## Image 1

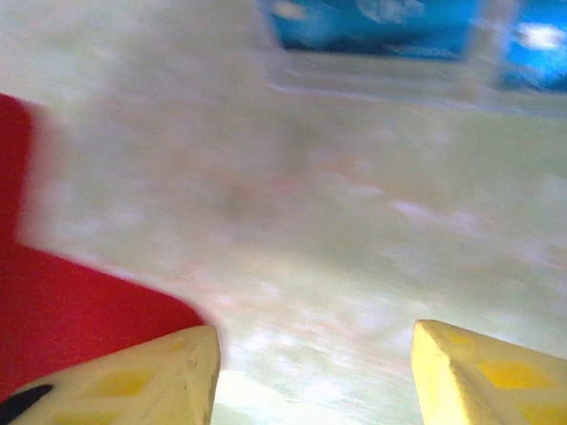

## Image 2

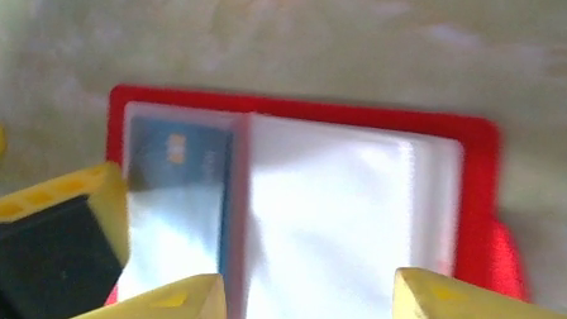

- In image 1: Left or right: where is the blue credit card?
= right
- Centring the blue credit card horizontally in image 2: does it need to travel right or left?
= right
